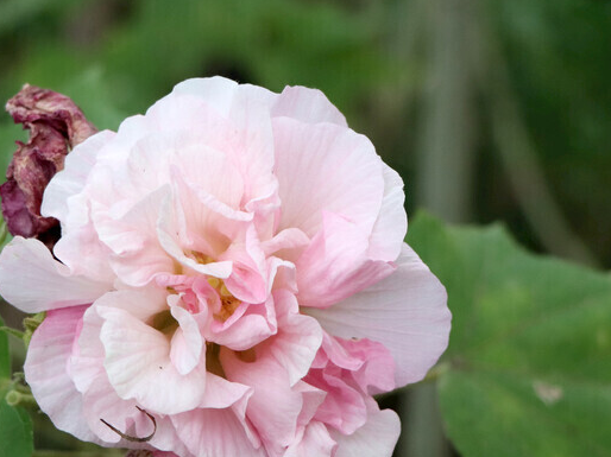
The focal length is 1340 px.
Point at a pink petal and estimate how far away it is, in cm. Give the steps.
Position in the image: (397, 317)
Endpoints: (304, 310), (451, 325)
Size in pixels = sqrt((451 - 304)^2 + (325 - 310)^2) = 148 px
True size: about 3.0 cm
Depth = focal length * true size / size in pixels = 1340 * 3.0 / 148 = 27.2 cm
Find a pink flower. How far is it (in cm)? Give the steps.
Position in the image: (228, 293)
Endpoints: (71, 154), (396, 438)
Size in pixels = sqrt((396 - 71)^2 + (438 - 154)^2) = 432 px
True size: about 8.5 cm
Depth = focal length * true size / size in pixels = 1340 * 8.5 / 432 = 26.4 cm
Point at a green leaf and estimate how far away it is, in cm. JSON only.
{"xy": [567, 392], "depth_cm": 37.1}
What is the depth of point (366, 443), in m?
0.264
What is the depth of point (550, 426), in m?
0.362
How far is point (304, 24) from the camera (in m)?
0.714
